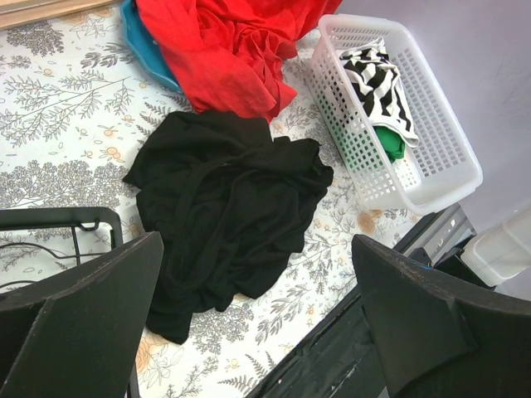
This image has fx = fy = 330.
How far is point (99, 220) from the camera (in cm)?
30.7
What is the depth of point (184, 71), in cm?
41.9
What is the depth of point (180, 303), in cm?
32.5
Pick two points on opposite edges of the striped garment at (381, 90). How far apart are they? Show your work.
Physical span ≈ 20.2 cm
Edges: (360, 47), (409, 146)
Span in the image = sqrt((409 - 360)^2 + (146 - 47)^2) = 110 px
